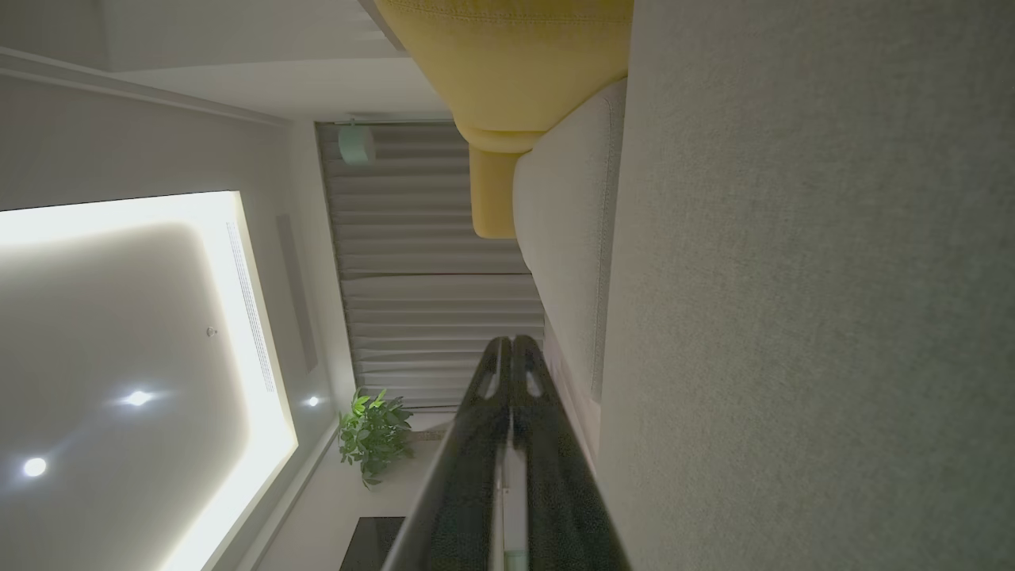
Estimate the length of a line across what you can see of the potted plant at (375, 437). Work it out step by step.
Real size ≈ 75.4 cm
Opposite edges: (375, 398), (376, 483)
Size in pixels = √((376 − 375)² + (483 − 398)²) = 85 px
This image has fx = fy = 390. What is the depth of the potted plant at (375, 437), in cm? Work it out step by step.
Distance = focal length × real size ÷ size in pixels = 390 × 75.4 ÷ 85 = 346.0 cm
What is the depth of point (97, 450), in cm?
171.7
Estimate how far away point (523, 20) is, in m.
0.474
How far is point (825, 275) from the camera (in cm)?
14.2
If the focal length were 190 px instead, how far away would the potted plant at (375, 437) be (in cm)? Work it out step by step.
Distance = focal length × real size ÷ size in pixels = 190 × 75.4 ÷ 85 = 168.5 cm
